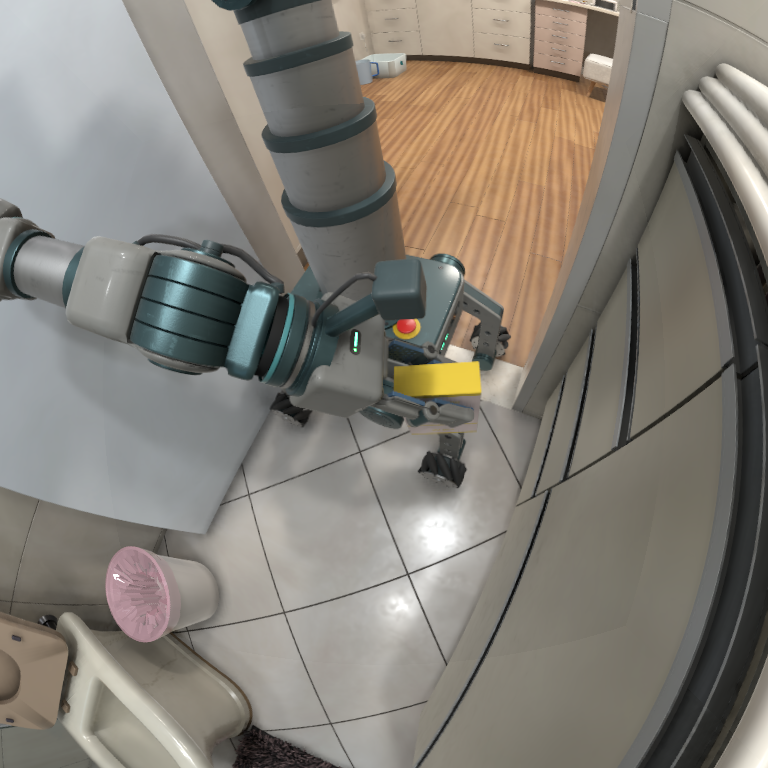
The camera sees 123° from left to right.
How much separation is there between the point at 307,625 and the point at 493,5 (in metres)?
3.99

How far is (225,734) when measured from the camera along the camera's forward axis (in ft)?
1.73

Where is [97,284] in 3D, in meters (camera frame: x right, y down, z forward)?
(-0.174, -0.061, 0.163)

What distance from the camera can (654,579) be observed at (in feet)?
0.45

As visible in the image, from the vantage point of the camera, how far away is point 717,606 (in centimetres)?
8.9

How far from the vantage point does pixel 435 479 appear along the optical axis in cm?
81.4

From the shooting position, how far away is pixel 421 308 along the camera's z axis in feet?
0.57

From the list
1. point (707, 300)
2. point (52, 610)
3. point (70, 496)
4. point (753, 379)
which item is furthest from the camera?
point (52, 610)

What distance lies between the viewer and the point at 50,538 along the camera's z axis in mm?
515

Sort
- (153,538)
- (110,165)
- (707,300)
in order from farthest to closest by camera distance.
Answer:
(153,538), (110,165), (707,300)

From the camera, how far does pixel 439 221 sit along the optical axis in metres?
1.28

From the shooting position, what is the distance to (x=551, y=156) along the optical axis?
1.43 m

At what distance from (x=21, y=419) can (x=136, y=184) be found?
414mm

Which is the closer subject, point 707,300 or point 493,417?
point 707,300

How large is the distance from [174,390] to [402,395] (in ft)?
1.97

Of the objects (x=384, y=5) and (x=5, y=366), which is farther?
(x=384, y=5)

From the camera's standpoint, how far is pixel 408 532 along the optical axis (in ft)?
2.73

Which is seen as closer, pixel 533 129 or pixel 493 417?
pixel 493 417

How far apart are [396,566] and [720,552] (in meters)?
0.81

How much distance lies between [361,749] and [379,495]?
28.66 inches

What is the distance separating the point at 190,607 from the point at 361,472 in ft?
1.89

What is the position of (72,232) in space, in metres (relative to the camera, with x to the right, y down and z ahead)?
(-0.456, -0.222, 0.348)

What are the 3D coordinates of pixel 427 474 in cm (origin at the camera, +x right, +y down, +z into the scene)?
(10.1, 21.1, 81.2)
